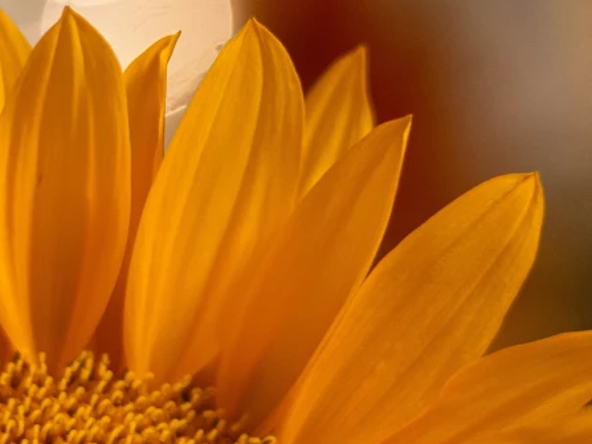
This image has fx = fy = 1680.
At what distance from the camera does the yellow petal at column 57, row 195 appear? 23.9 centimeters
